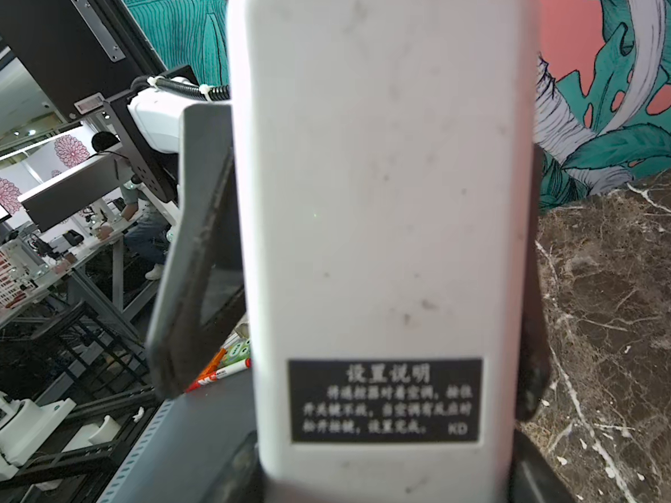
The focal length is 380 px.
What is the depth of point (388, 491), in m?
0.076
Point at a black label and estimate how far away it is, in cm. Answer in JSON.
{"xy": [357, 400], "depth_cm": 7.3}
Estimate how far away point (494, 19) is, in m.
0.059
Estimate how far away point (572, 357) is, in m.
0.405
